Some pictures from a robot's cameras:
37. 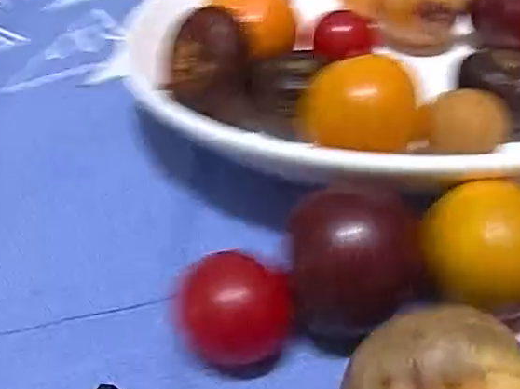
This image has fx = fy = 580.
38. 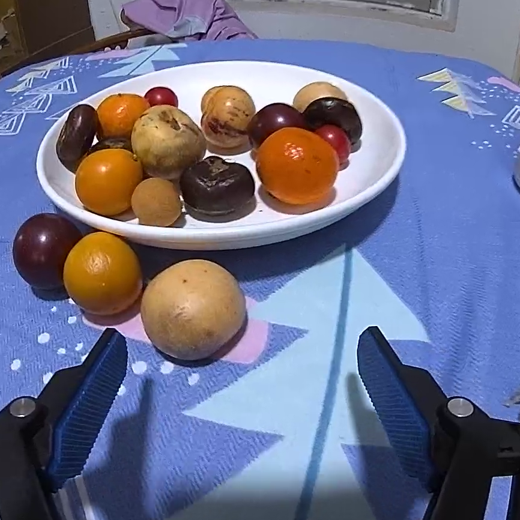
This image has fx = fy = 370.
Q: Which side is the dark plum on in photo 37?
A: right
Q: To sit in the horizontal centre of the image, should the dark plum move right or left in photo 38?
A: right
